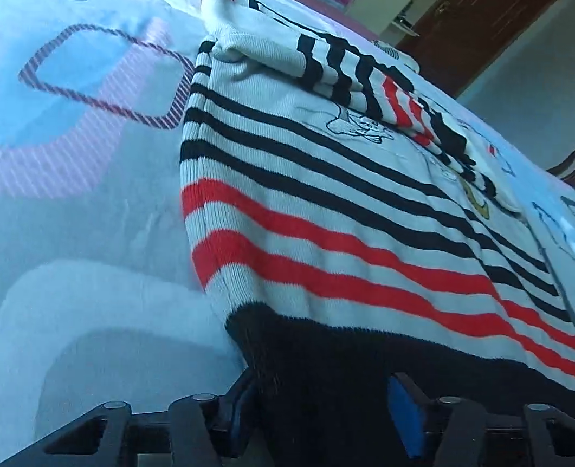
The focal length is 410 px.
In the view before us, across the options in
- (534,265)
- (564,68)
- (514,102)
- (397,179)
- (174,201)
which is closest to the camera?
(174,201)

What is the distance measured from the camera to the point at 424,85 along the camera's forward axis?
0.658 m

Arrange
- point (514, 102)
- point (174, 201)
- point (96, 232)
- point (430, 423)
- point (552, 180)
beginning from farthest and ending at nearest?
point (514, 102) > point (552, 180) > point (174, 201) > point (96, 232) > point (430, 423)

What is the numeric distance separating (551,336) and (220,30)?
401 mm

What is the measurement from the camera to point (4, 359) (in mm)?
95

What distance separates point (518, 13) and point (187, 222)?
386.7cm

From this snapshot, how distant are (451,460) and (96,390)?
9.9cm

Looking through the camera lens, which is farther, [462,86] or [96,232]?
[462,86]

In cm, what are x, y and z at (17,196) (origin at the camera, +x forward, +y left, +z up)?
(13.8, 10.9, 1.9)

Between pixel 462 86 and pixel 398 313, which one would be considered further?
pixel 462 86

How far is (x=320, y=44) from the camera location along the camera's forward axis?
441 mm

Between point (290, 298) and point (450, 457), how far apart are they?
0.113 m

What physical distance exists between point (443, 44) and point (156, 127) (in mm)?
3588

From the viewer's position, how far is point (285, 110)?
11.53 inches

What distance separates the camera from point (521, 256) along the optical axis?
38.6 centimetres

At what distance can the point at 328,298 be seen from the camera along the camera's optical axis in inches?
7.41

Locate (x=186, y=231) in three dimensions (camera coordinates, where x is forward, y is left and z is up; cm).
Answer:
(17.0, 4.3, 0.2)

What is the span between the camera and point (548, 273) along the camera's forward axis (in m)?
0.404

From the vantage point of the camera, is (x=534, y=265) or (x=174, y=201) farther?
(x=534, y=265)

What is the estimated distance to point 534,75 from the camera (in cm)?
282.0

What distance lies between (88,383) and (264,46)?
0.287 metres

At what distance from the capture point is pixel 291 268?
188mm

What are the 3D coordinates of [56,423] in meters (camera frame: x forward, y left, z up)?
(0.093, 0.067, -0.050)
